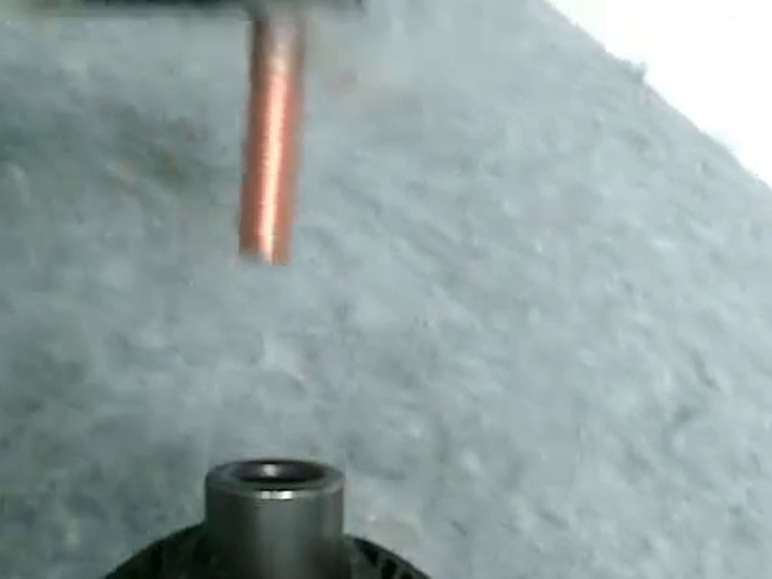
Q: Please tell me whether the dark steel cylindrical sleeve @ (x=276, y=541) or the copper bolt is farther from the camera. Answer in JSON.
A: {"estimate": "copper bolt"}
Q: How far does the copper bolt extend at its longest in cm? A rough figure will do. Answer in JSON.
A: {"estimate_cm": 4}
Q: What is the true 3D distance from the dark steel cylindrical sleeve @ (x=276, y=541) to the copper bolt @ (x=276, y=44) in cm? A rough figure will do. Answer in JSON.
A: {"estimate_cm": 8}
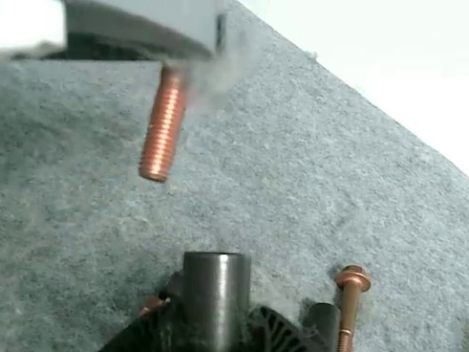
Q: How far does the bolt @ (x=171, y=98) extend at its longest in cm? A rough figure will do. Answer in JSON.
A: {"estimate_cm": 3}
